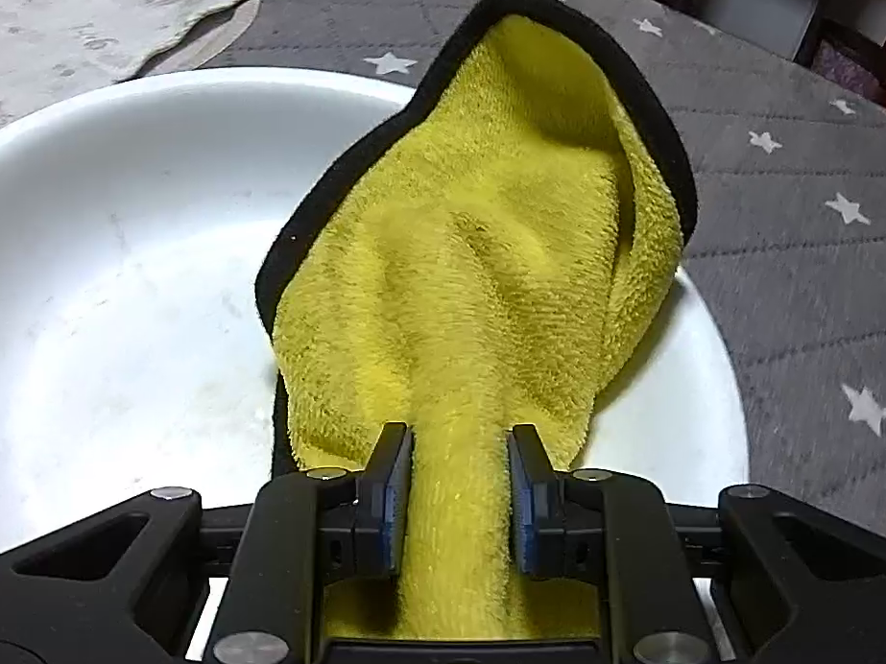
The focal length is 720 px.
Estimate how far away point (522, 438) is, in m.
0.128
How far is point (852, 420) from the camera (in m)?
0.219
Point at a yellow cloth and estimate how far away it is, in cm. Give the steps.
Position in the image: (491, 272)
Opposite edges: (283, 292), (620, 368)
Size in pixels = sqrt((620 - 283)**2 + (368 - 292)**2) = 345 px
Real size ~ 8.2 cm
Distance from the camera = focal length * real size / size in pixels = 720 * 8.2 / 345 = 17.1 cm
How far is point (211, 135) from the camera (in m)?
0.217
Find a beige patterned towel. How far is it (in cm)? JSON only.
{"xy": [7, 15], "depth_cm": 31.9}
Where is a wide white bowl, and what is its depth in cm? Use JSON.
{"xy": [81, 258], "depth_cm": 19.2}
